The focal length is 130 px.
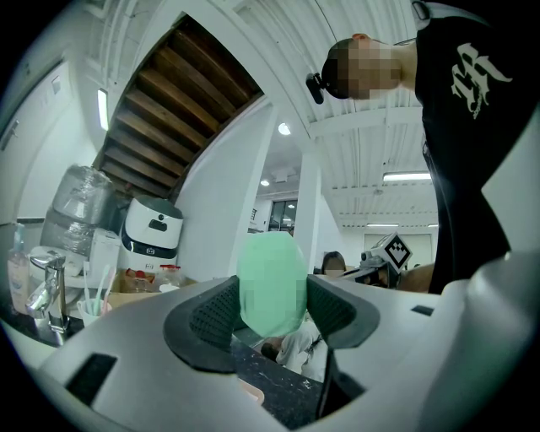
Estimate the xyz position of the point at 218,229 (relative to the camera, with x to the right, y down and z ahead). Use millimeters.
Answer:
(-405, 113, 919)

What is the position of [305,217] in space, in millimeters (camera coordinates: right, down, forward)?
(402, 27, 1509)

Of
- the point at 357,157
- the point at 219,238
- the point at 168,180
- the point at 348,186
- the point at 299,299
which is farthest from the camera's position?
the point at 348,186

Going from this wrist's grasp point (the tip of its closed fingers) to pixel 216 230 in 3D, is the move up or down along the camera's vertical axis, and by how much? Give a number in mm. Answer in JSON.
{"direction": "down", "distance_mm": 68}

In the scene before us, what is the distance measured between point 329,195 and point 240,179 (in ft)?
8.516

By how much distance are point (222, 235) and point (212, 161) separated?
1180 mm

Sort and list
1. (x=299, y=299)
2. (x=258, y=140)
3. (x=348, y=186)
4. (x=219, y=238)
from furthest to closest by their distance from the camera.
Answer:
(x=348, y=186)
(x=258, y=140)
(x=219, y=238)
(x=299, y=299)

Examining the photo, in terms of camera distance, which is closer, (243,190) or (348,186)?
(243,190)

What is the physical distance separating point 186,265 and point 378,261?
1.393 m

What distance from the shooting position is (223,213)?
951mm

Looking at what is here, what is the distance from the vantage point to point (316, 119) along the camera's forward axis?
1.478m

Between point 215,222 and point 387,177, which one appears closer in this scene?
point 215,222

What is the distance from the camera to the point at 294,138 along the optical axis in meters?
1.603

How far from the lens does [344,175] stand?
2472 millimetres

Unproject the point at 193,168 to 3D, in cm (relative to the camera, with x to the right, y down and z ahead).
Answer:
(-139.9, -83.9, 200.7)

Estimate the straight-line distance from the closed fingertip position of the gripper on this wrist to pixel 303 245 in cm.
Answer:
137.1

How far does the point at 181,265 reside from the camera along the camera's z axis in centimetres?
110.2

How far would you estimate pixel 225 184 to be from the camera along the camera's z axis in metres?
1.083

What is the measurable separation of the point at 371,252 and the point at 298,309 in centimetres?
25.3

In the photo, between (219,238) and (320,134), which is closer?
(219,238)

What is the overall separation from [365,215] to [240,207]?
15.807ft

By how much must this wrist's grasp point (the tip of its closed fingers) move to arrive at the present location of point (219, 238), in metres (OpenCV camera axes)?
(-0.381, 0.115, 0.763)

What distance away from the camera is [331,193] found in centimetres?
300.3

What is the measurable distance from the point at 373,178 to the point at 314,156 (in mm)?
1657

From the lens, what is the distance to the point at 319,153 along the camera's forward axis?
1.830 meters

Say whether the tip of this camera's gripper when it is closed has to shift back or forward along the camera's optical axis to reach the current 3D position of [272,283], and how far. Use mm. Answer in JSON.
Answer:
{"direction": "back", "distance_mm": 26}

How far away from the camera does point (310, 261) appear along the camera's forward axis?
1.305m
